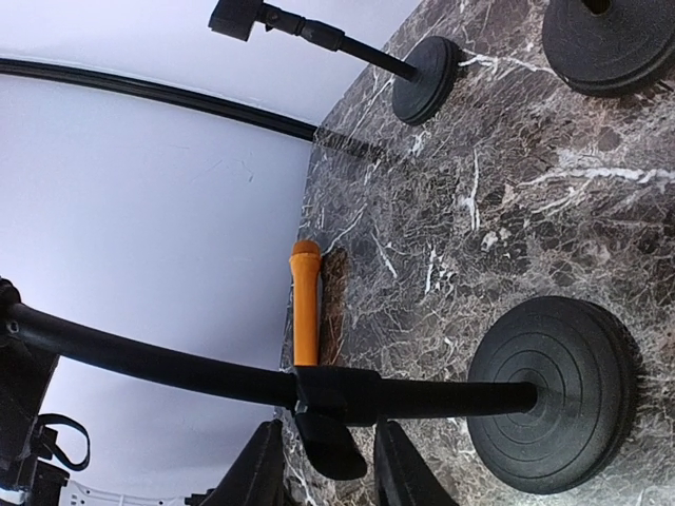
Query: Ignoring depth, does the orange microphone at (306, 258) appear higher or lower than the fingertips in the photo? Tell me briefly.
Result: In the photo, the orange microphone at (306, 258) appears higher than the fingertips.
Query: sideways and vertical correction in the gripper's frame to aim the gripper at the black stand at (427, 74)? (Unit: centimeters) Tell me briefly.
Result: You'd move 10.1 centimeters to the right and 11.1 centimeters up.
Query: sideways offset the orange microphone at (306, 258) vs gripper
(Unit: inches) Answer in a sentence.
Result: Lining my fingers up with the orange microphone at (306, 258) takes a sideways move of 1.3 inches to the left.
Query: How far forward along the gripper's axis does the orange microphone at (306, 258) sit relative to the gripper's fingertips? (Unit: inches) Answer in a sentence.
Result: The gripper's remaining advance to be level with the orange microphone at (306, 258) is 16.3 inches.
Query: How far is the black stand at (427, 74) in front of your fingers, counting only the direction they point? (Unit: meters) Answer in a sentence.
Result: In the pointing direction, the distance still to close between the jaws and the black stand at (427, 74) is 0.317 meters.
